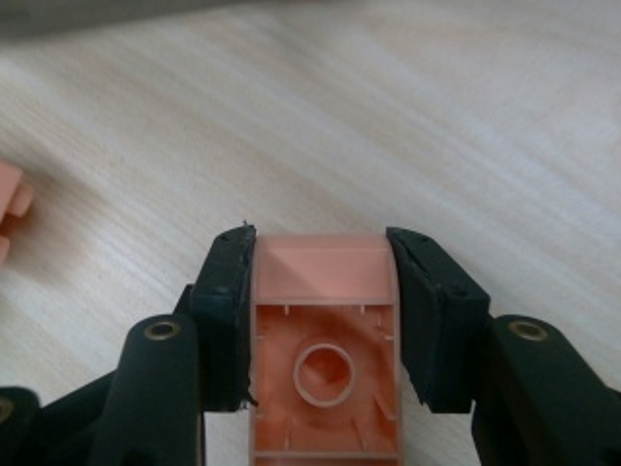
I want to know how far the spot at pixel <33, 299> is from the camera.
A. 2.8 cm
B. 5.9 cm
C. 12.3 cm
C
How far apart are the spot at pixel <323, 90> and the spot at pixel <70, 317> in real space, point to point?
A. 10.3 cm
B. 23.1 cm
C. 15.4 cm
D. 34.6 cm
A
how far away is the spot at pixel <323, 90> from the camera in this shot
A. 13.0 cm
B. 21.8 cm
A
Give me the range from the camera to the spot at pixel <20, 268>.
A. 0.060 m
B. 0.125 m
B
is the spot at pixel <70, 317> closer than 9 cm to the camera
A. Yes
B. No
B
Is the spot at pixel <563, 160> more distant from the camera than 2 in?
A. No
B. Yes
B
